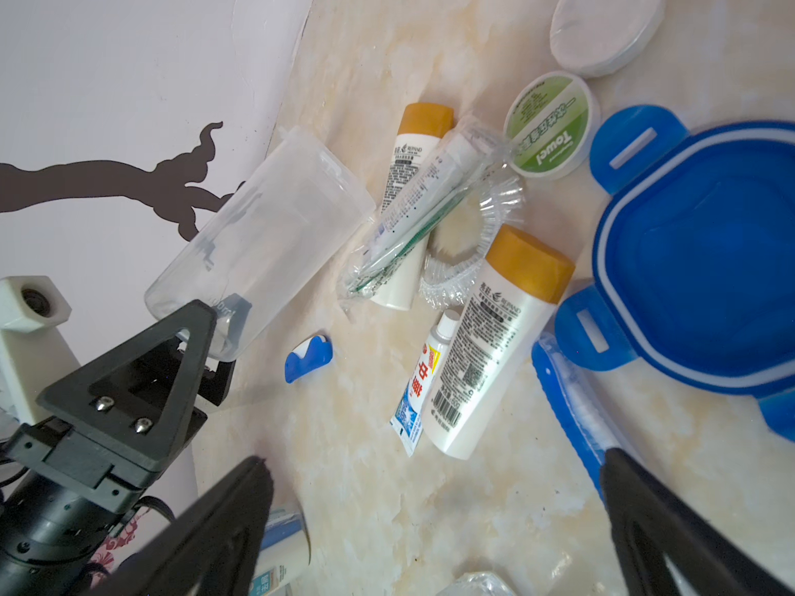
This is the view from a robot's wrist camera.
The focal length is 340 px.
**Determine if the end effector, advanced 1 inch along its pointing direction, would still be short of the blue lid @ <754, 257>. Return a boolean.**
True

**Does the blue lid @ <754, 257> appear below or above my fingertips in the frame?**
Above

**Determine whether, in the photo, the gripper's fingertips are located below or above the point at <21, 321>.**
Below

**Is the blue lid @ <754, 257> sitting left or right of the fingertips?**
right

